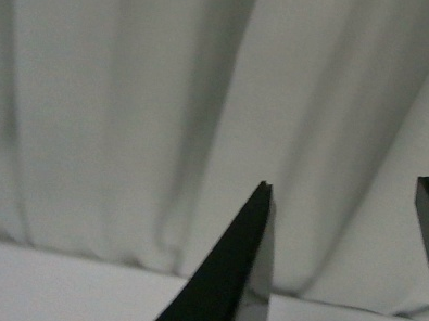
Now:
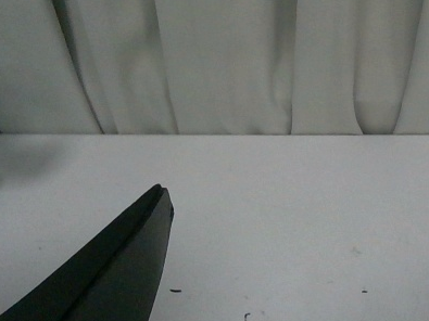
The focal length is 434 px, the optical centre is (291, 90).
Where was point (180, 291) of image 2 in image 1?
out of view
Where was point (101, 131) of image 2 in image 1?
out of view
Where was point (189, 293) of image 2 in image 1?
out of view
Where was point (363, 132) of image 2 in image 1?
hidden
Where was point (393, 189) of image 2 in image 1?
out of view
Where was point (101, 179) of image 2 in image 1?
out of view
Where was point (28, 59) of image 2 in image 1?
out of view
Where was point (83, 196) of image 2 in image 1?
out of view
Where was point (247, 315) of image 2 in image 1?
out of view
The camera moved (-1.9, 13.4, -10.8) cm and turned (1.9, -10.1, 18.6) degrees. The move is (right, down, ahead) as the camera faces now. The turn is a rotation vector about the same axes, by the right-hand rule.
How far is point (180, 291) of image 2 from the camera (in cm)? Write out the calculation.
Same point in image 1: out of view, so can't triangulate
Estimated depth ≈ 36.2 cm
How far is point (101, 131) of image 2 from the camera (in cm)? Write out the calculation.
Same point in image 1: out of view, so can't triangulate
Estimated depth ≈ 54.6 cm
